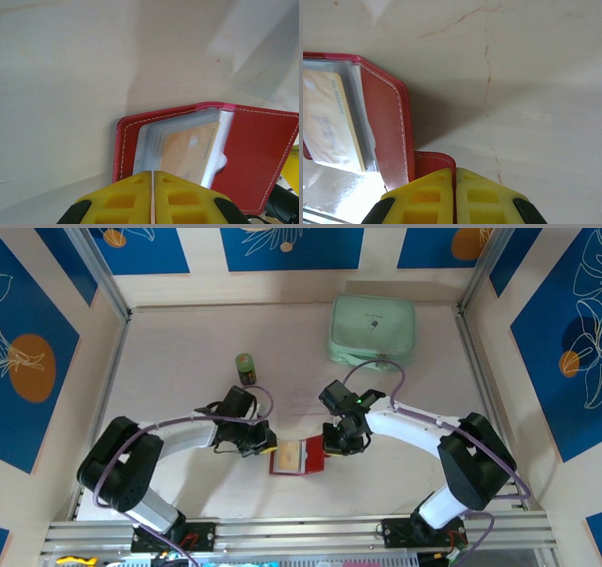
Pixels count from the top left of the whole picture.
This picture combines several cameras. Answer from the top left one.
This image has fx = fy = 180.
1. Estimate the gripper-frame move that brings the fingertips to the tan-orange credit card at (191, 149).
right: 2.3 cm, then up: 0.4 cm, then forward: 2.0 cm
